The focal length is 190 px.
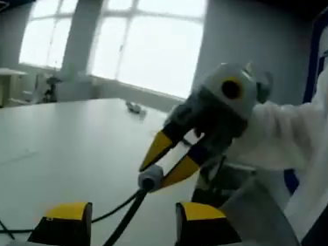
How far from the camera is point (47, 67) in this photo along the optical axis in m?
2.912

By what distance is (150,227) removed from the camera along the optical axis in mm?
424

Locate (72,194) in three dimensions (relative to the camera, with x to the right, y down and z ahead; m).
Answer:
(-0.250, 0.206, 0.444)

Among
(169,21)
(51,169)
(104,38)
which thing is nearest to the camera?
(51,169)

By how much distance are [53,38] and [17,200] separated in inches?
138.42

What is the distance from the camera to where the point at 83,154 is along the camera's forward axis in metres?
0.683

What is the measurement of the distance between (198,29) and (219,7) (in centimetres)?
44.1

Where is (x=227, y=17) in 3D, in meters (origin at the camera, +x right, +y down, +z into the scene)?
(0.895, -1.367, 2.050)

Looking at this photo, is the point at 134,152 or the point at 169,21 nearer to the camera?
the point at 134,152

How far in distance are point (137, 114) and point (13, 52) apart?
3.933 metres

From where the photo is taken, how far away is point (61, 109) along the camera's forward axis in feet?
3.891

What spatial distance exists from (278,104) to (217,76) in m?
2.337

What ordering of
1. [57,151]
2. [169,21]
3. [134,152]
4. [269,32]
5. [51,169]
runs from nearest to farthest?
[51,169]
[57,151]
[134,152]
[269,32]
[169,21]

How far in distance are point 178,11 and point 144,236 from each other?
260.5 centimetres

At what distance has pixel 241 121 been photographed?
22.4cm

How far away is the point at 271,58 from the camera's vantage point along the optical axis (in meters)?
1.989

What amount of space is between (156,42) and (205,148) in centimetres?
248.8

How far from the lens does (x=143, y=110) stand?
1806mm

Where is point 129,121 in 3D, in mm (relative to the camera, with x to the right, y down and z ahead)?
(-258, -10, 1354)

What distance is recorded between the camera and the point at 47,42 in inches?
111.88

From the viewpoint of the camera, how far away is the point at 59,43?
278.5 centimetres

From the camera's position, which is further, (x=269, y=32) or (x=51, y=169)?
(x=269, y=32)
